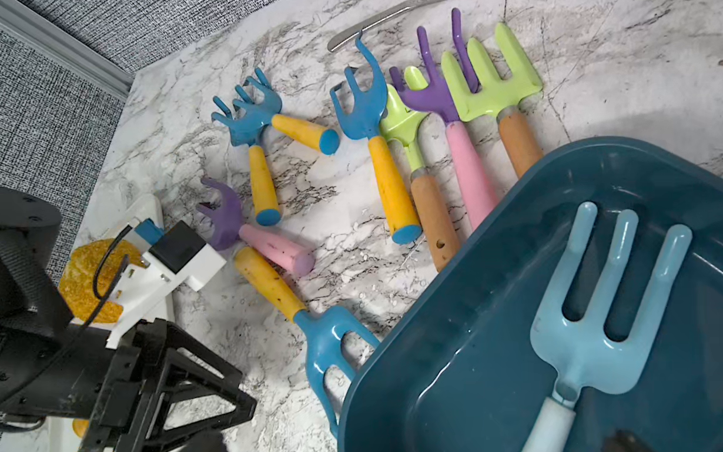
distance from camera to the spot at (x=271, y=150), in inches? -> 19.9
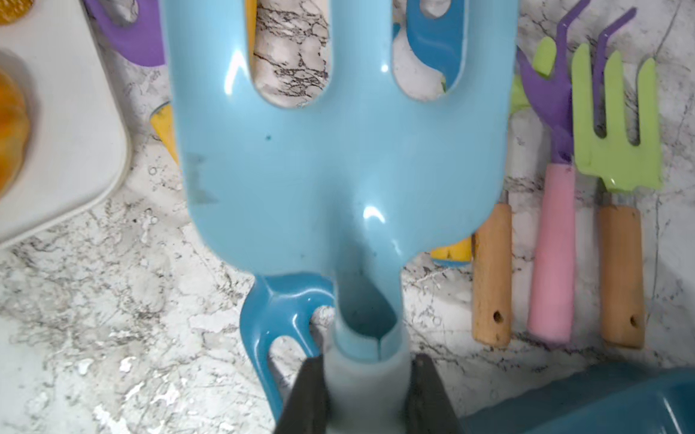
distance from camera to the spot at (x=590, y=92), in inches? -> 10.5
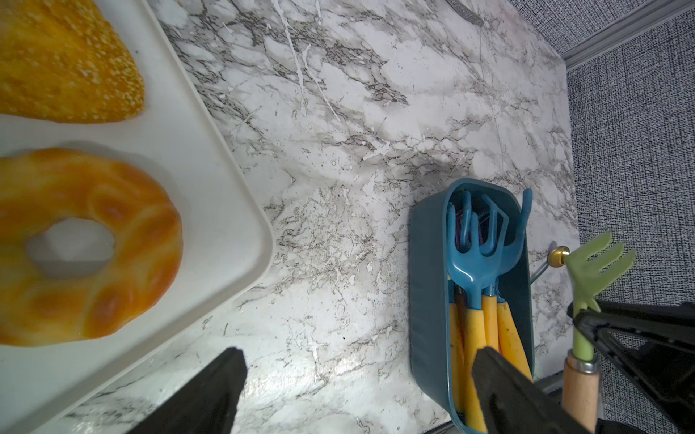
distance from camera to the spot at (x=262, y=269), in inches? -> 7.8
